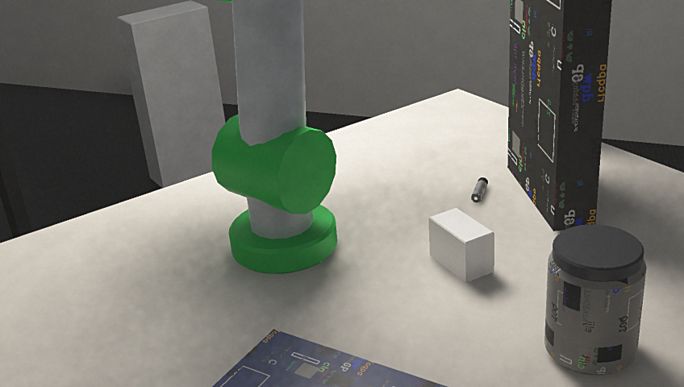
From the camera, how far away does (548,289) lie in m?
0.794

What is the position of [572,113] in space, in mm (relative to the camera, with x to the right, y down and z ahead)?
(270, -94, 967)

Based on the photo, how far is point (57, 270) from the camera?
1.049 m

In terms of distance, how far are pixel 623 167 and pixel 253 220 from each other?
54.3 centimetres

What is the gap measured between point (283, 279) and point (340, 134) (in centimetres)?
43.2

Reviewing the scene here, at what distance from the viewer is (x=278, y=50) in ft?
2.994

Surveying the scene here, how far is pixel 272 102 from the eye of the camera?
93.4 centimetres

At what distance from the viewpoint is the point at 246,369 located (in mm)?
822

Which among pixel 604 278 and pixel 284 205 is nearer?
pixel 604 278

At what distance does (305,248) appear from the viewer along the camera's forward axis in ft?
3.247

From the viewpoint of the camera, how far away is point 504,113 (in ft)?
4.563

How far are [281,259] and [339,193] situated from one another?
21.8 centimetres

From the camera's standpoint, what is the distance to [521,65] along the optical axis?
3.549 ft

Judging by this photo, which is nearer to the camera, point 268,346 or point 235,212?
point 268,346

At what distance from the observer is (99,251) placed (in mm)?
1082

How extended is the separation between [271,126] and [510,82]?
0.376 metres

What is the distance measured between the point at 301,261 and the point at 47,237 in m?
0.380

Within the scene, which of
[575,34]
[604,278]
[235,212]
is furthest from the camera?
[235,212]

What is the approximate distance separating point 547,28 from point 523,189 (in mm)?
256

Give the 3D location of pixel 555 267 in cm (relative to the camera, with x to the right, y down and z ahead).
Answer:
(20.1, 7.0, 77.7)

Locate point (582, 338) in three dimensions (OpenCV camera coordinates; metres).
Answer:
(0.226, 0.136, 0.775)

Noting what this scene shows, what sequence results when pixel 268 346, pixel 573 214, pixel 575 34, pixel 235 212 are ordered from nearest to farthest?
pixel 268 346
pixel 575 34
pixel 573 214
pixel 235 212

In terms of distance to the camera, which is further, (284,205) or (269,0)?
(284,205)
